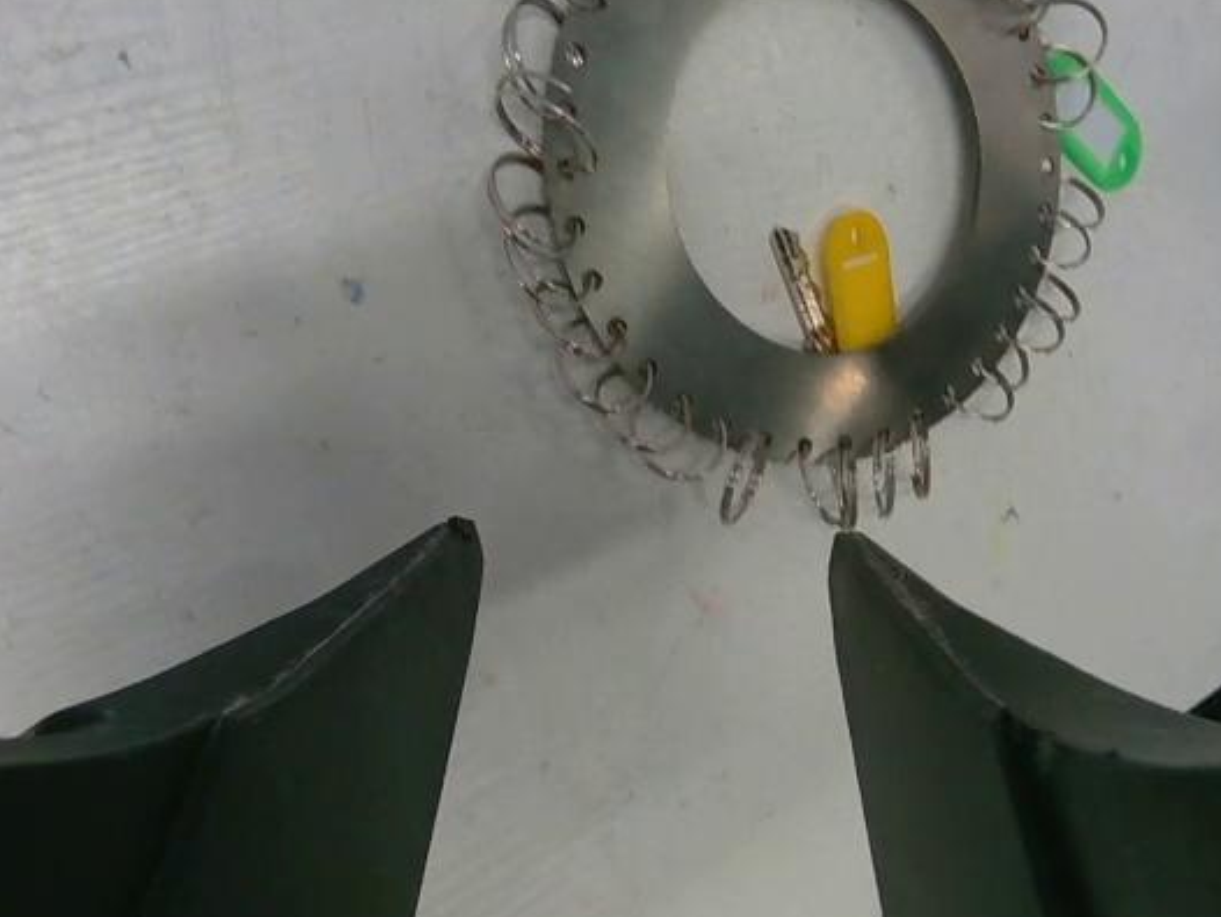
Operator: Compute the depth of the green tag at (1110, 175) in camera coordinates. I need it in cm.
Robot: roughly 25.9 centimetres
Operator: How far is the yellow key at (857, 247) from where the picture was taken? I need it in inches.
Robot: roughly 8.7 inches
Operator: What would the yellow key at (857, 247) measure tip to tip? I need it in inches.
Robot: roughly 1.3 inches
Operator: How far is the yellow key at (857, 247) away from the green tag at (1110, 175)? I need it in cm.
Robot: roughly 9.3 centimetres
